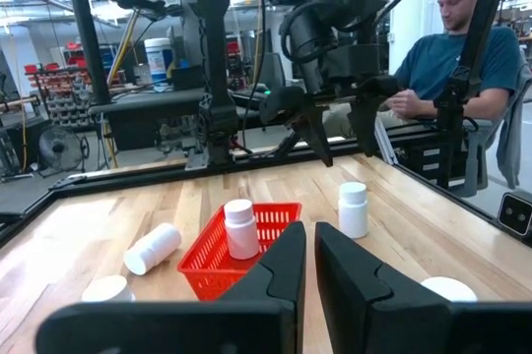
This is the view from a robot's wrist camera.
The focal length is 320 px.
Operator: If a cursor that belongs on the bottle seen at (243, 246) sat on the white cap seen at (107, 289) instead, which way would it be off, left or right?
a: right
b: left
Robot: b
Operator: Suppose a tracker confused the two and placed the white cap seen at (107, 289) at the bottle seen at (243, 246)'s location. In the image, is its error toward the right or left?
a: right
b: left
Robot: a
